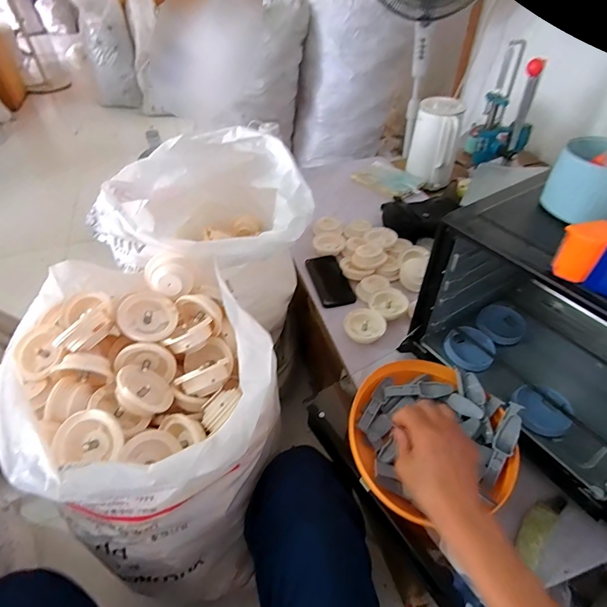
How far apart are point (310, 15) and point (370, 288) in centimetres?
130.5

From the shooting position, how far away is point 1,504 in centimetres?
89.5

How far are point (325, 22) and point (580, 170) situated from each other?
1401 mm

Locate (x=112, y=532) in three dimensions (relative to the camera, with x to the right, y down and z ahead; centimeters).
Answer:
(-23.1, 27.8, 45.4)

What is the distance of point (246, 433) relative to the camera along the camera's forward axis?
1.474 ft

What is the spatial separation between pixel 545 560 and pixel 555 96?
133.4cm

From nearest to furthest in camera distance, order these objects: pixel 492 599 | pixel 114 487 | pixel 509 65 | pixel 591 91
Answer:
pixel 492 599
pixel 114 487
pixel 509 65
pixel 591 91

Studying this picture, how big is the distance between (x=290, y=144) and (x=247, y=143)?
1.104 meters

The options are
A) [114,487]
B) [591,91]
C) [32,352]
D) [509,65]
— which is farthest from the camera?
[591,91]

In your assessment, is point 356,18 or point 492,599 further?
point 356,18

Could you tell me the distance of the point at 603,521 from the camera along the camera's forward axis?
473 mm

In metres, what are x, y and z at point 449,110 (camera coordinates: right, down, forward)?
(0.438, -0.578, 1.118)

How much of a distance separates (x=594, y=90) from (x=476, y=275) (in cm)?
96.5

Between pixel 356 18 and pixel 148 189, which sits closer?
pixel 148 189

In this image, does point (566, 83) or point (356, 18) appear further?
point (356, 18)

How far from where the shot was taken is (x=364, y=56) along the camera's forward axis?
1517 millimetres

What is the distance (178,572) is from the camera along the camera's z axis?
0.562m

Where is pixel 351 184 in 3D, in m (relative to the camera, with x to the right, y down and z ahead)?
(0.154, -0.383, 1.204)

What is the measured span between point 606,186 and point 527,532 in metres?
0.449

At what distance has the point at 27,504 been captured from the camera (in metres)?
0.918

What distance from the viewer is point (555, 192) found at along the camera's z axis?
0.497m

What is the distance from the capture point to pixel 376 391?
22.56 inches

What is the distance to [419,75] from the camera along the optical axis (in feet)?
4.796
